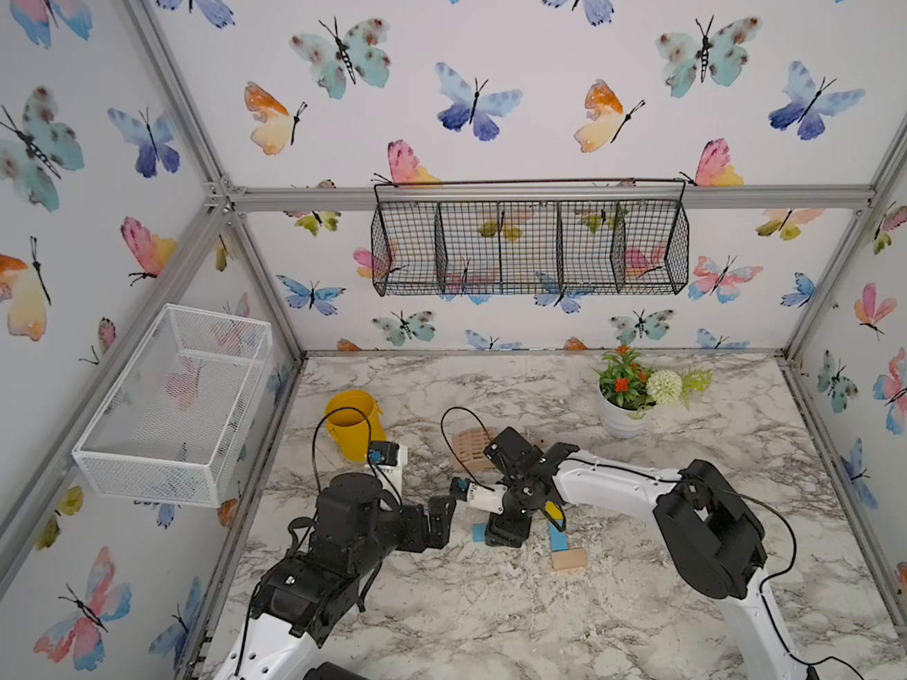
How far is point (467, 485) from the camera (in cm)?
85.0
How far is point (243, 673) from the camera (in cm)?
46.6
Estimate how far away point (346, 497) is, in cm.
55.6
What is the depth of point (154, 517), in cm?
81.9
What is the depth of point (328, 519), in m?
0.551
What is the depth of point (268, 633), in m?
0.491
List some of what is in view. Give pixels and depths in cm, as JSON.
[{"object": "tan building block", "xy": [567, 557], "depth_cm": 90.8}]
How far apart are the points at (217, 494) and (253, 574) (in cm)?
30.9
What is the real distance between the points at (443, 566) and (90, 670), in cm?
49.0
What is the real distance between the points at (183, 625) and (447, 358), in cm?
72.1
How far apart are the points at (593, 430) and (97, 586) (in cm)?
84.3
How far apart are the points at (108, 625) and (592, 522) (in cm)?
74.3
